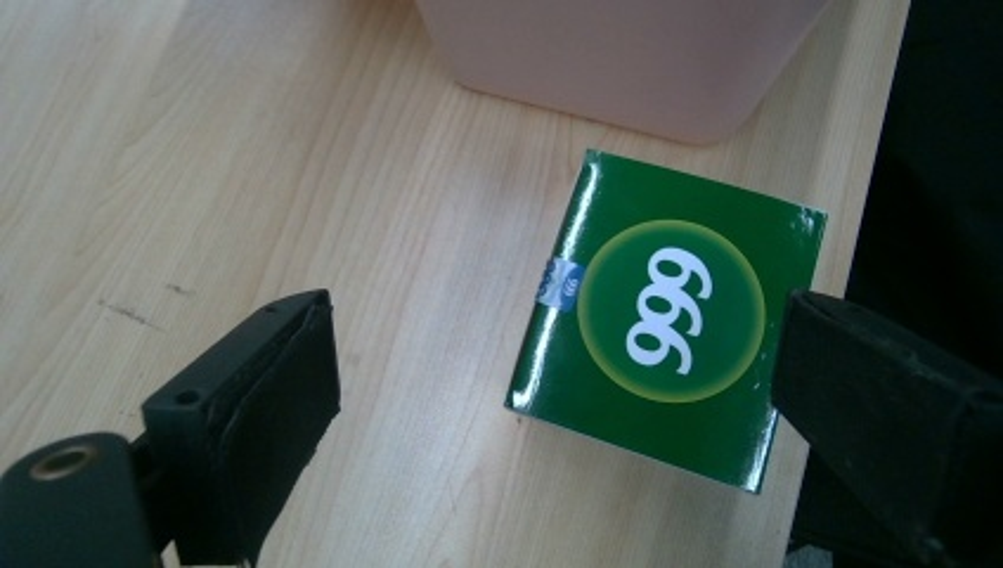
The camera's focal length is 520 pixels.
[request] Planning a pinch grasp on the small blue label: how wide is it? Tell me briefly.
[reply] Something like 1.1cm.
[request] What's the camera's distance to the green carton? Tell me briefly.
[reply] The depth is 14.9cm.
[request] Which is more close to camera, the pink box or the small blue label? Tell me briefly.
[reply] Looks like the small blue label.
